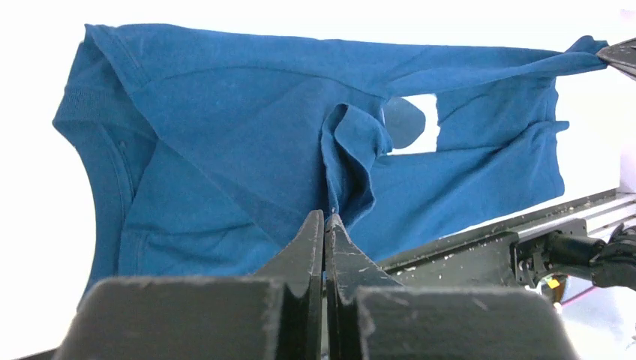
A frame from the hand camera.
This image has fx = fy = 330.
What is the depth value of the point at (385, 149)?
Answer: 34.9cm or so.
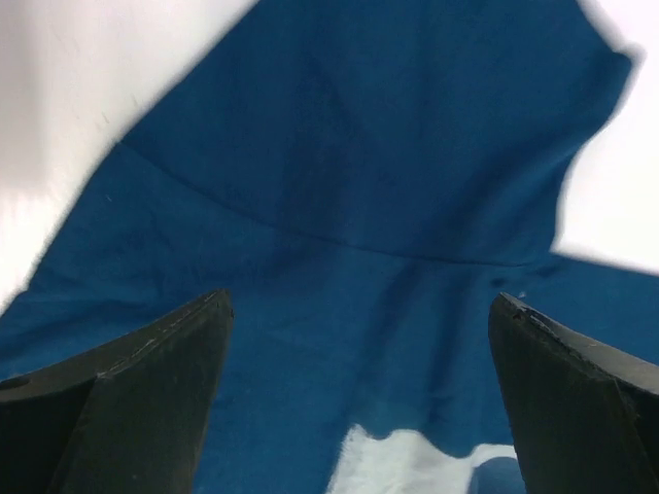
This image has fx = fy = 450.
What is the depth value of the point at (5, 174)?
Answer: 18.1cm or so.
